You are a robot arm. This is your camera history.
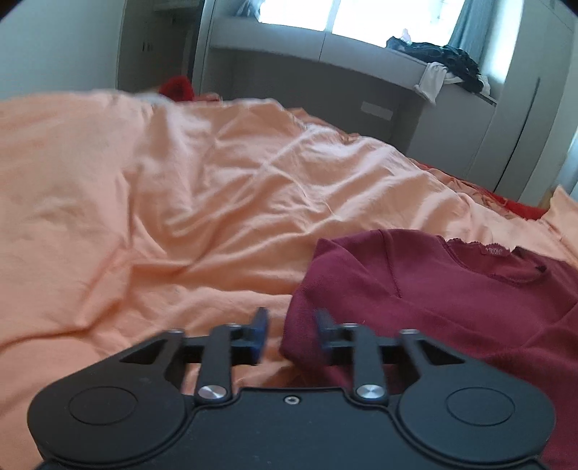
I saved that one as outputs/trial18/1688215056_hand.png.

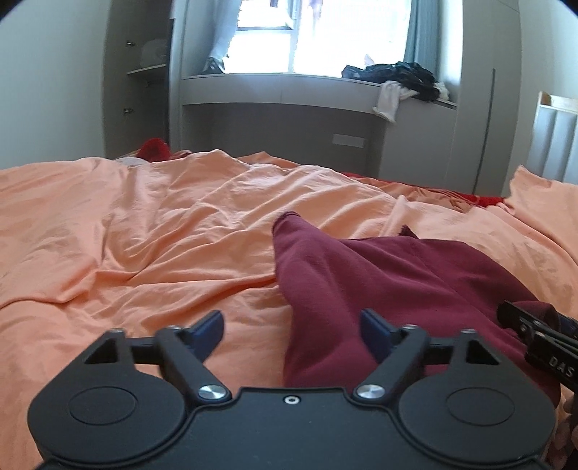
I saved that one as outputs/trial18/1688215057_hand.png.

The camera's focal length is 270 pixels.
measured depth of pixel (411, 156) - 1559 mm.
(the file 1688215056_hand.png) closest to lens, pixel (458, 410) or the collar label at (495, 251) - Pixel (458, 410).
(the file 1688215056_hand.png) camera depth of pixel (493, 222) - 442 mm.
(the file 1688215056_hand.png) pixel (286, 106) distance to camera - 1922 mm.
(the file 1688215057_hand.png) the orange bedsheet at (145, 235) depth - 410 mm.
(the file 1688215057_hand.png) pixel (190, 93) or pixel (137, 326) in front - Pixel (137, 326).
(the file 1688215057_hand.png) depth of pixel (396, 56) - 1732 mm.
